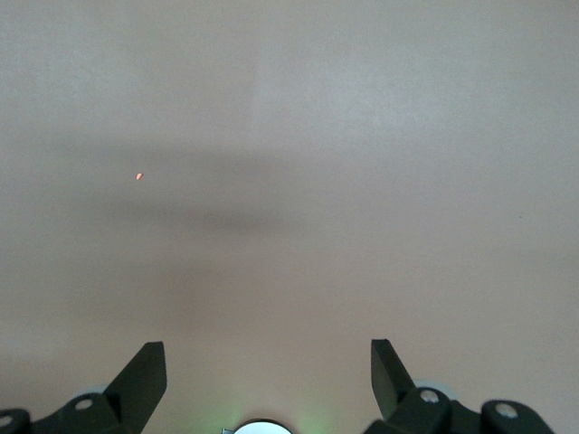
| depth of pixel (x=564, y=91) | 532 millimeters |
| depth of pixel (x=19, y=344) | 697 millimeters |
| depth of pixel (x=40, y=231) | 631 millimeters |
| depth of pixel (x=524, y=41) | 516 millimeters |
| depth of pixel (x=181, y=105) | 563 millimeters |
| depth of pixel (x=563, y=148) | 554 millimeters |
